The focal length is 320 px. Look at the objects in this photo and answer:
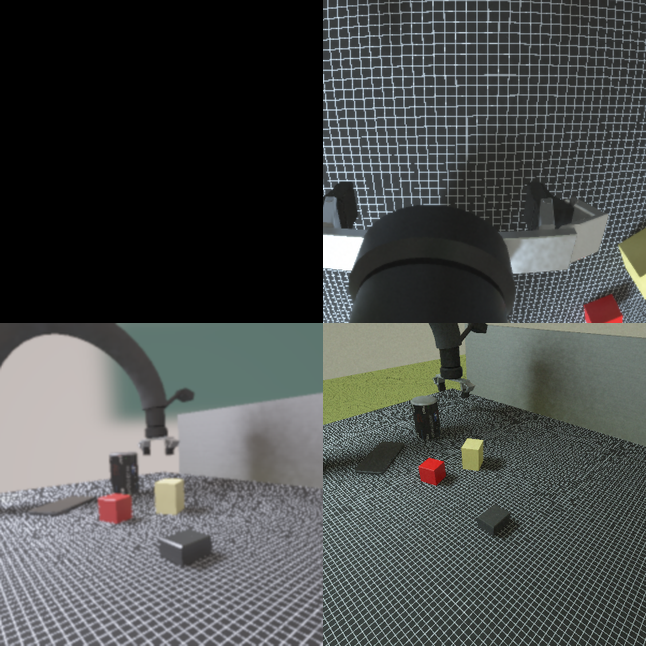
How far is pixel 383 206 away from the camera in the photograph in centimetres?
29.3

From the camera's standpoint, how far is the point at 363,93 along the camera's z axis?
0.24 meters

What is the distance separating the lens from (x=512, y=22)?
23.4cm

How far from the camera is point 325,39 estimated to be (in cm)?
22.1

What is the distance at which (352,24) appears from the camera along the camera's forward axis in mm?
220

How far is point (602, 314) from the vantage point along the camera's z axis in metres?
0.37

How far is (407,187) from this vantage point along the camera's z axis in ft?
0.94
